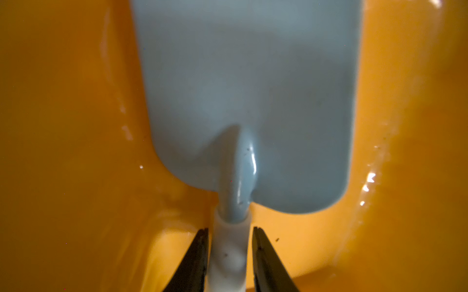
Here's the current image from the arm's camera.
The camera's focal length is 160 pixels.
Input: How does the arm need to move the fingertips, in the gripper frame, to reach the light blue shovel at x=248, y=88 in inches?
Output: 0.3 inches right, 3.0 inches up and 0.1 inches forward to get there.
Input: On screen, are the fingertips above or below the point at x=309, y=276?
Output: The fingertips appear above the point at x=309, y=276 in the photo.
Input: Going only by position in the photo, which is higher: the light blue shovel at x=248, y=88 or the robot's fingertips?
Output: The light blue shovel at x=248, y=88 is higher in the photo.
